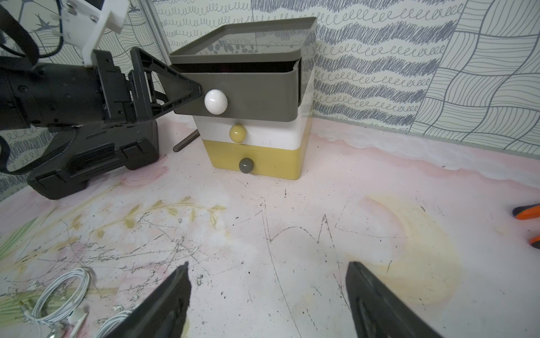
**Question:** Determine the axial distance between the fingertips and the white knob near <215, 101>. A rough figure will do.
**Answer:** About 208mm along the axis.

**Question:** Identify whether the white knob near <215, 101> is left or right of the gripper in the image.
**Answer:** Left, that's it.

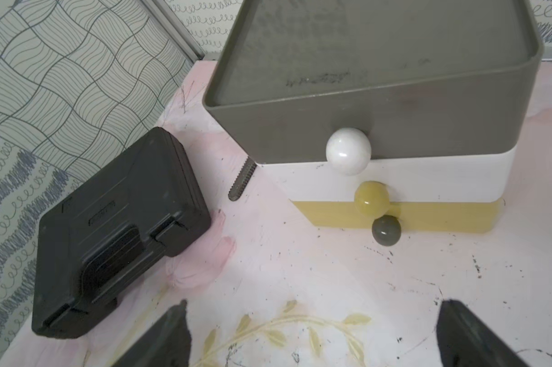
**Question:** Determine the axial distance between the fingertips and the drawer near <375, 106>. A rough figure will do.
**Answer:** About 103mm along the axis.

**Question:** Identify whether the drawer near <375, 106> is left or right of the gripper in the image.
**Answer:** Right, that's it.

